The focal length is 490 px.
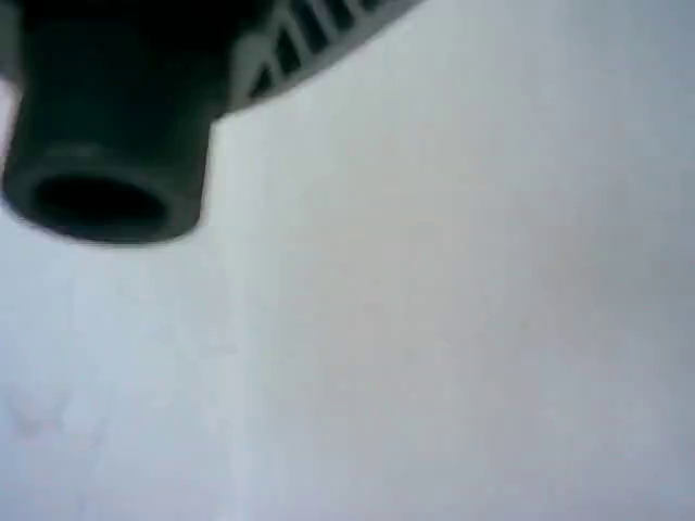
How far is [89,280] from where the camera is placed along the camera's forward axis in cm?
22.6

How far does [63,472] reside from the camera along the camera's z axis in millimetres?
222

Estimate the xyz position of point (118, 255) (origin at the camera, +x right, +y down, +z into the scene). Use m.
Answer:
(-0.110, -0.002, 0.226)

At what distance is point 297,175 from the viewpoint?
22.6 centimetres

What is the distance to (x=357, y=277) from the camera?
0.731 feet

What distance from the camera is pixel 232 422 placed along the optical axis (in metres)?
0.221

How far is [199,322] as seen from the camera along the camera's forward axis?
22.4cm

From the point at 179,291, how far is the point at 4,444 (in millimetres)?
107

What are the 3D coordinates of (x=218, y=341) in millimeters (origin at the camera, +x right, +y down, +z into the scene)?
(-64, 37, 223)

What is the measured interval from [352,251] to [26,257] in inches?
5.95

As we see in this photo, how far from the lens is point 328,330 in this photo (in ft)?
0.727

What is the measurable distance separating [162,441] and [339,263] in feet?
0.371

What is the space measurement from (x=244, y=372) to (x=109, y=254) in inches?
3.26

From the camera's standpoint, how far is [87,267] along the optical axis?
0.226 m
